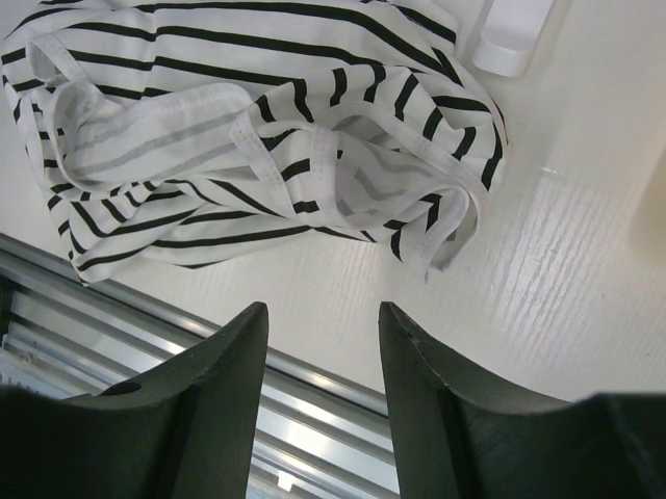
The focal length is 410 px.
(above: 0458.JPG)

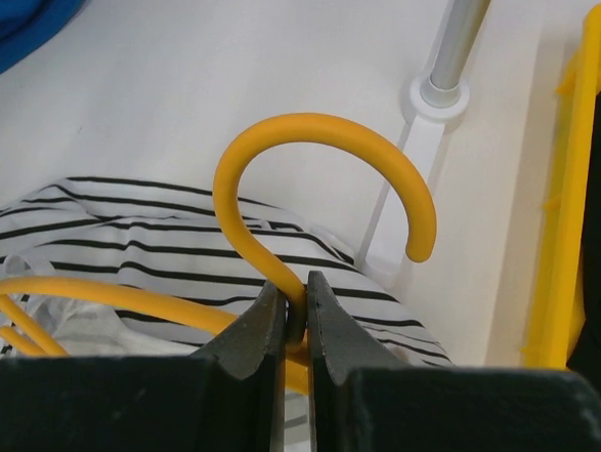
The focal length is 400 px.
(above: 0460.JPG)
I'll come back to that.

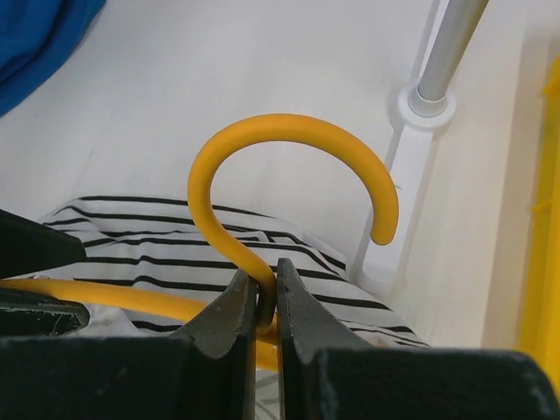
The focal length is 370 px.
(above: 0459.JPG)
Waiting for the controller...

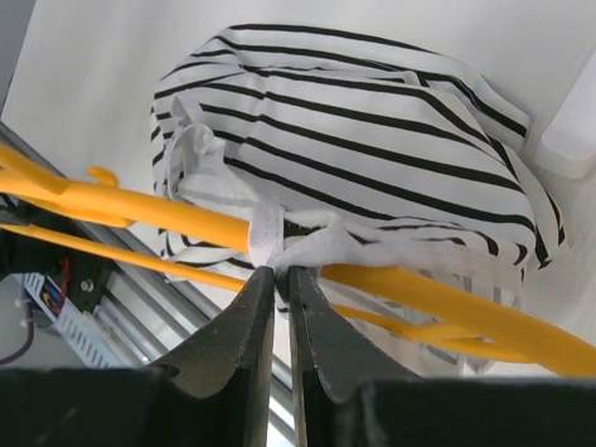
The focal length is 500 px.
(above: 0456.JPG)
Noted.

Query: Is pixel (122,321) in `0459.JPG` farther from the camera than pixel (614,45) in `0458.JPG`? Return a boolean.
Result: True
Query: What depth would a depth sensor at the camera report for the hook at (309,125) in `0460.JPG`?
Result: 0.089 metres
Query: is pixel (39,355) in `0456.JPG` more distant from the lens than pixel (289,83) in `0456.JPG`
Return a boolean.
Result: True
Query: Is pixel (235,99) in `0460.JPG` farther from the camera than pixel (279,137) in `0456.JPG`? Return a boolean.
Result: True
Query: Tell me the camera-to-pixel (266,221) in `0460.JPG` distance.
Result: 0.348 metres
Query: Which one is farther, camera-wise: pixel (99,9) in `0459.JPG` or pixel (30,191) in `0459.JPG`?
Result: Pixel (99,9) in `0459.JPG`
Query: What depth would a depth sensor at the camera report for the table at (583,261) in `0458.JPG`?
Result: 0.241 metres
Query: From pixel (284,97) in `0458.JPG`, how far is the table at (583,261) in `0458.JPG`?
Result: 0.197 metres
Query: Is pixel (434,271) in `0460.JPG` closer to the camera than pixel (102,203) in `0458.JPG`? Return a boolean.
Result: False
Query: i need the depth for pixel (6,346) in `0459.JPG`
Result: 0.034 metres
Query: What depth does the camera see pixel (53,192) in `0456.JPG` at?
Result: 0.179 metres
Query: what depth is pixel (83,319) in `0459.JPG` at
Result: 0.160 metres
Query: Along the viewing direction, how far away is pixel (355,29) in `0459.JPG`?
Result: 0.414 metres
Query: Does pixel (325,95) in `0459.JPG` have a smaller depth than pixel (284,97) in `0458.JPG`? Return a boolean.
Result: False
